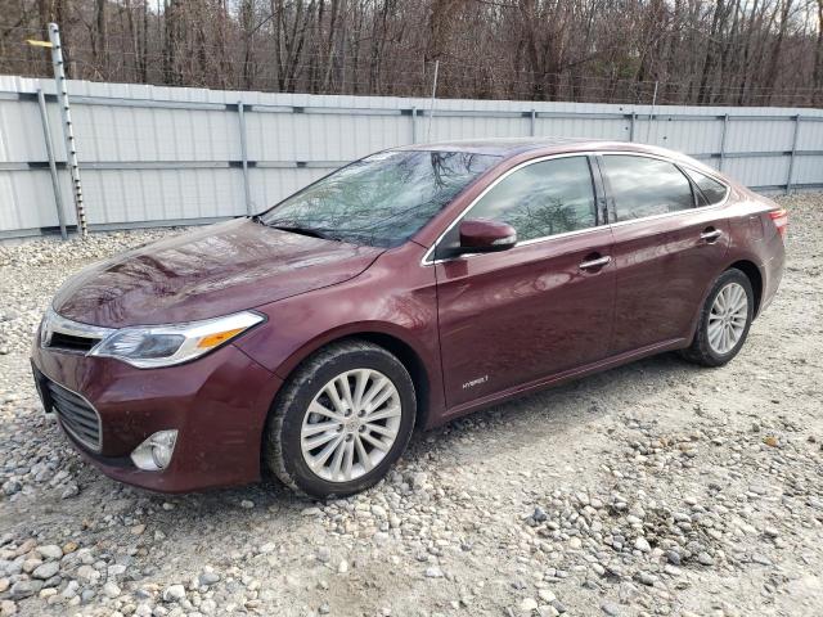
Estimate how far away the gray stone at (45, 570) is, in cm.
256.6
